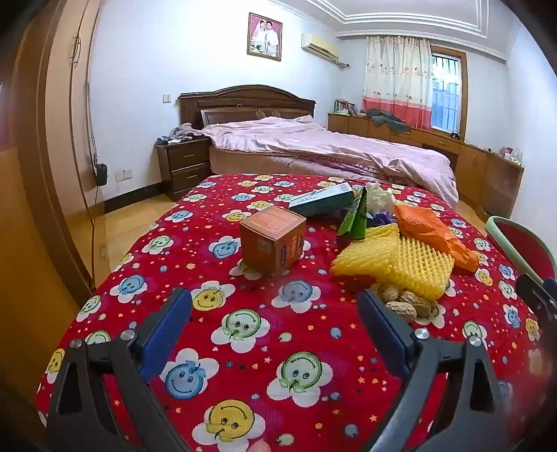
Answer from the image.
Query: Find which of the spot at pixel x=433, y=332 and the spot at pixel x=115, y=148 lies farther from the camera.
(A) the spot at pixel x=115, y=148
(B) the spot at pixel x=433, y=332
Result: A
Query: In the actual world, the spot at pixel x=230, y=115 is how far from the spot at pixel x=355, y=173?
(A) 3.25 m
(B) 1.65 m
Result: B
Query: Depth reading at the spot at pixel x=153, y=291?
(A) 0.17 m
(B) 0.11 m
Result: A
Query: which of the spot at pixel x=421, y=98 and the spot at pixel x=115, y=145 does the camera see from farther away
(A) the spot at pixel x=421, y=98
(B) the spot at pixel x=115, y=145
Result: A
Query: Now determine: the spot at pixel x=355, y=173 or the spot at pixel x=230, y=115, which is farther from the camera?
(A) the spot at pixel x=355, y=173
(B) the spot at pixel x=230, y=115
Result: B
